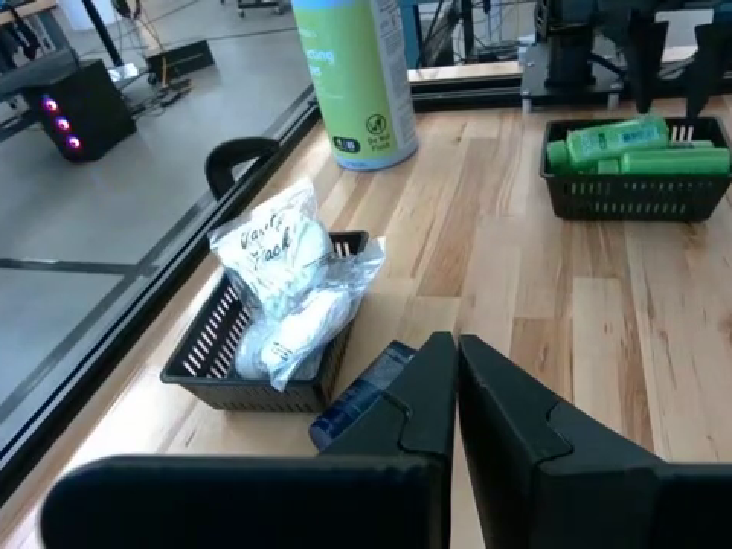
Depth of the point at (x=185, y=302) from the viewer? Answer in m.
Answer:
0.488
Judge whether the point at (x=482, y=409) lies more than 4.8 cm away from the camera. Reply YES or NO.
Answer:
YES
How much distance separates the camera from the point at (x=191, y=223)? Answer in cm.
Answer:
253.4
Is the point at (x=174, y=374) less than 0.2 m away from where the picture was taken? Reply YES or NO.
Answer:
NO
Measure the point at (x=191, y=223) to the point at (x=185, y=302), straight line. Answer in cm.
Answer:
217.7
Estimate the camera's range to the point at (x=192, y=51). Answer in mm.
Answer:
4579
